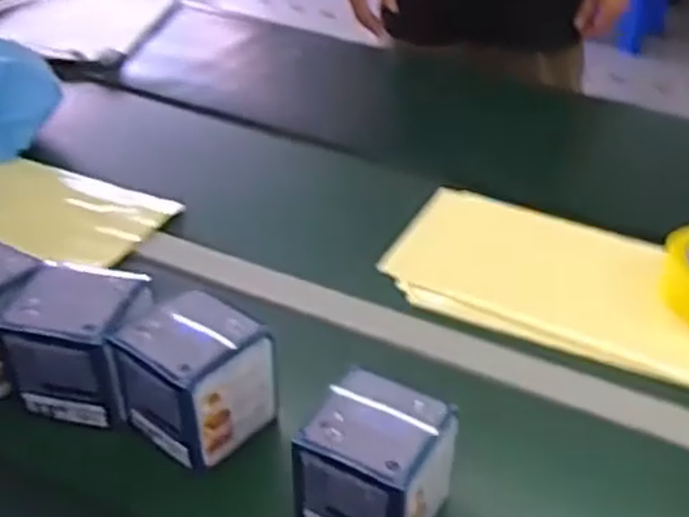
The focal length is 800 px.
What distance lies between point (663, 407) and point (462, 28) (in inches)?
39.27

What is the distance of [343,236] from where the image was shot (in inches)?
38.90

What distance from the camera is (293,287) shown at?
770 millimetres

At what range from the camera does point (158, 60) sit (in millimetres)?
1228

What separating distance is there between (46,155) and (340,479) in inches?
26.57

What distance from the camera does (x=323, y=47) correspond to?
49.16 inches

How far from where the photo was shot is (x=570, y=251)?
2.766 ft

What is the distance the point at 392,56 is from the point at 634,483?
83.1 cm

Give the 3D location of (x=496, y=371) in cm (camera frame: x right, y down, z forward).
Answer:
(13.5, 10.0, 69.6)

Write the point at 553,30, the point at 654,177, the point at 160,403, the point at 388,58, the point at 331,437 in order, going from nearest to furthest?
the point at 331,437 < the point at 160,403 < the point at 654,177 < the point at 388,58 < the point at 553,30

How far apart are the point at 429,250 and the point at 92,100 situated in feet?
1.85

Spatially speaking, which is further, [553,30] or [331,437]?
[553,30]

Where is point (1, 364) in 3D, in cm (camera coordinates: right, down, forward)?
(-25.5, 8.1, 63.6)

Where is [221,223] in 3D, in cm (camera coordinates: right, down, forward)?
(-13.8, -4.0, 94.2)

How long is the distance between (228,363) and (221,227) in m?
0.39

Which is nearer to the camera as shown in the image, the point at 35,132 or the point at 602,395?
the point at 602,395

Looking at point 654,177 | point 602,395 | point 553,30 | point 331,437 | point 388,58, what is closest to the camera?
point 331,437

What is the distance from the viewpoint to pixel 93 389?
0.61 meters

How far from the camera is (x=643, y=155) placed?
1.04 meters

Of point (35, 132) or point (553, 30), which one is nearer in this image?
point (35, 132)

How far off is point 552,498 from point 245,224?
0.47m

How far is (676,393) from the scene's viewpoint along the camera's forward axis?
0.66 meters

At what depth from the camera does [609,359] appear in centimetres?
68.6
